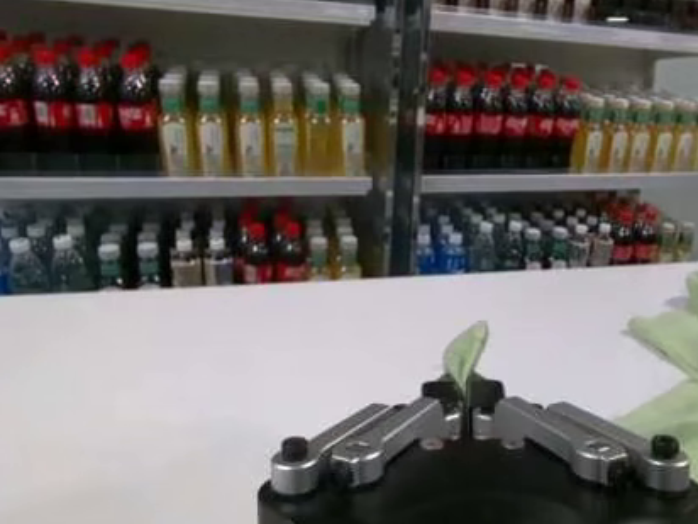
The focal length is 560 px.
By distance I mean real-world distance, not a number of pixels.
**Question:** How much is the distance from the spot at [53, 146] to the spot at [441, 128]?
**Answer:** 0.79 m.

**Question:** From the camera, how far is the spot at [53, 146]?
**Answer:** 1.15 m.

**Question:** Compare the depth of the spot at [2, 358] and the spot at [260, 105]. Which is farther?
**Answer:** The spot at [260, 105].

**Question:** Where along the depth axis is the spot at [270, 234], counting from the camera?
**Answer:** 1.32 m.

